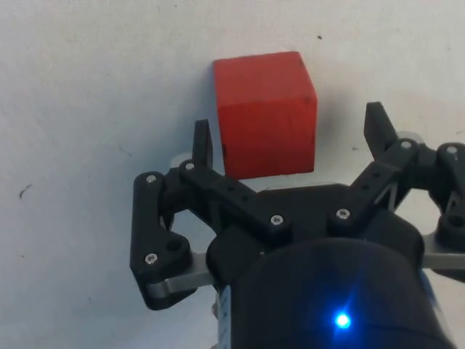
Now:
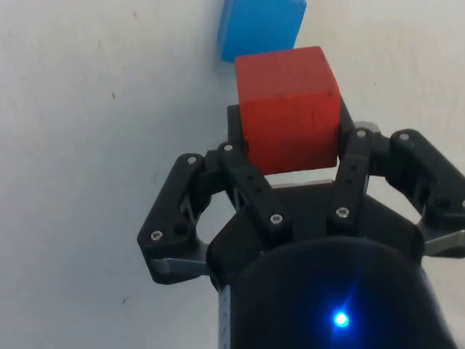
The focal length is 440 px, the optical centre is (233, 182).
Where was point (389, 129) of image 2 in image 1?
out of view
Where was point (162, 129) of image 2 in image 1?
out of view
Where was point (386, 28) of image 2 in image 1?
out of view
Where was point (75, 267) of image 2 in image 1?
out of view
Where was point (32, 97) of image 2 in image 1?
out of view
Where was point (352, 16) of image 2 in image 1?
out of view
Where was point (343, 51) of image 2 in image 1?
out of view
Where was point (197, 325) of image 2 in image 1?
hidden
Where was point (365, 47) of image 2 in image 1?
out of view
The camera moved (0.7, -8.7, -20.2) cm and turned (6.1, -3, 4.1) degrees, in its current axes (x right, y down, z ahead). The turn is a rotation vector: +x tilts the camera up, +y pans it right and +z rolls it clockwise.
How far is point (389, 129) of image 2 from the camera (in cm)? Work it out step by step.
Same point in image 1: out of view, so can't triangulate
Estimated depth ≈ 40.5 cm
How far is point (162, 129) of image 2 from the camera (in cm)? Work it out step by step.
Same point in image 1: out of view, so can't triangulate
Estimated depth ≈ 39.2 cm
